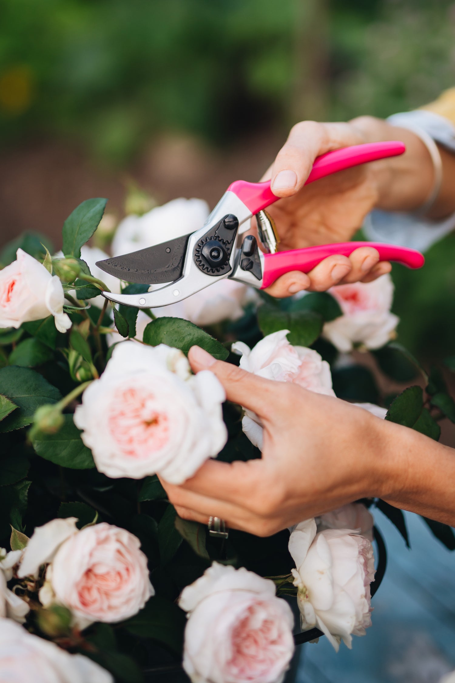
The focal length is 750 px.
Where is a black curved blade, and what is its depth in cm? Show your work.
Location: (149, 263)
Edge pixels: (104, 272), (184, 256)
Size in pixels = sqrt((184 - 104)^2 + (272 - 256)^2) = 82 px
Actual size ≈ 5.1 cm
Distance = focal length * actual size / size in pixels = 750 * 5.1 / 82 = 46.6 cm
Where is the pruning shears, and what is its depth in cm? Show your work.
Location: (239, 253)
Edge pixels: (105, 293), (402, 151)
Size in pixels = sqrt((402 - 105)^2 + (293 - 151)^2) = 329 px
Actual size ≈ 21.6 cm
Distance = focal length * actual size / size in pixels = 750 * 21.6 / 329 = 49.2 cm
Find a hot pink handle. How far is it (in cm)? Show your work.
Location: (319, 170)
Edge pixels: (239, 197), (401, 143)
Size in pixels = sqrt((401 - 239)^2 + (197 - 143)^2) = 171 px
Actual size ≈ 12.0 cm
Distance = focal length * actual size / size in pixels = 750 * 12.0 / 171 = 52.6 cm
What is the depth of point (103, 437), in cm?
34.4
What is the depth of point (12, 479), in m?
0.41
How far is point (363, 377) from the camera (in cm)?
54.4
